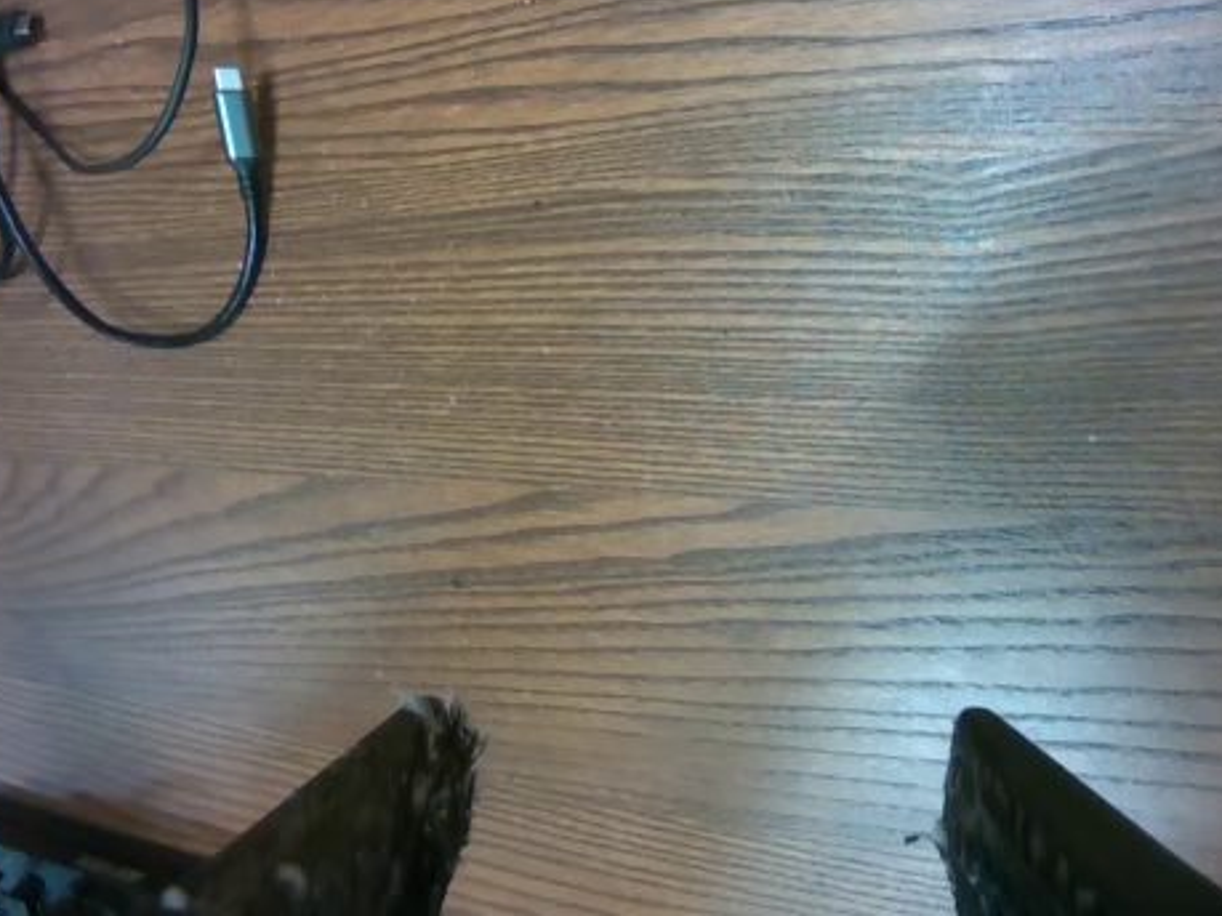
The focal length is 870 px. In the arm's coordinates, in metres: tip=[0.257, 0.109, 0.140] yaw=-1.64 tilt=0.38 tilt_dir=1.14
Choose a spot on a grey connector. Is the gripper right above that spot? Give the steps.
Grey connector: at (238, 131)
Spot straight below the gripper: (924, 410)
Gap right in the picture: about -0.228 m
Gap up in the picture: about 0.073 m
Picture right, in the arm's axes = (cos(yaw), sin(yaw)) = (cos(-1.64), sin(-1.64)) = (-0.069, -0.998)
Picture up, in the arm's axes = (-sin(yaw), cos(yaw)) = (0.998, -0.069)
Move = gap right * picture right + gap up * picture up = -0.228 * (-0.069, -0.998) + 0.073 * (0.998, -0.069) = (0.089, 0.223) m
Target = tip + move = (0.257, 0.109) + (0.089, 0.223) = (0.346, 0.332) m
Length of the move = sqrt(0.089^2 + 0.223^2) = 0.240 m
Lined up (within 0.02 m)? 0.240 >= 0.02, so no
